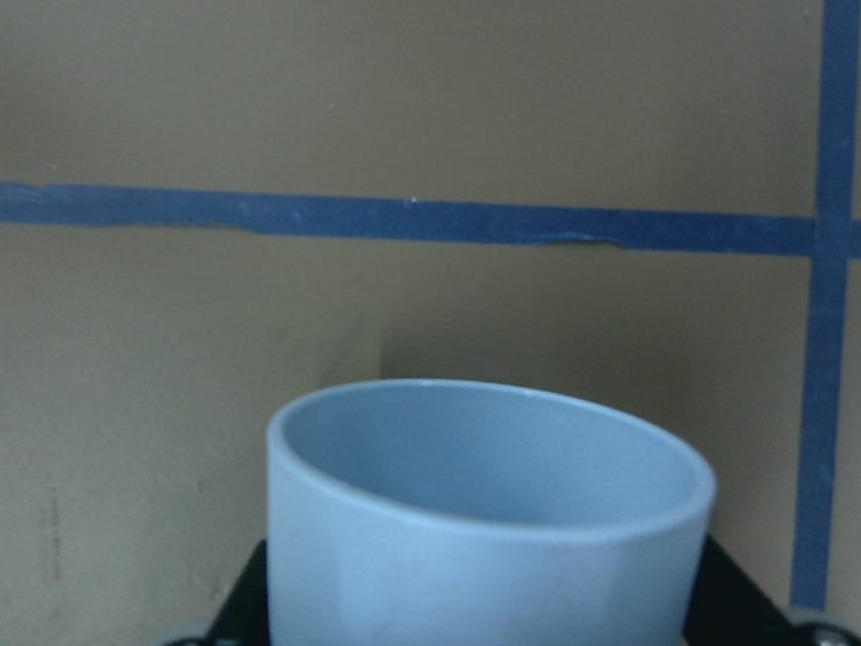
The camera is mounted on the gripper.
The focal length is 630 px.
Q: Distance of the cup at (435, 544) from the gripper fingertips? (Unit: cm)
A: about 7.4 cm
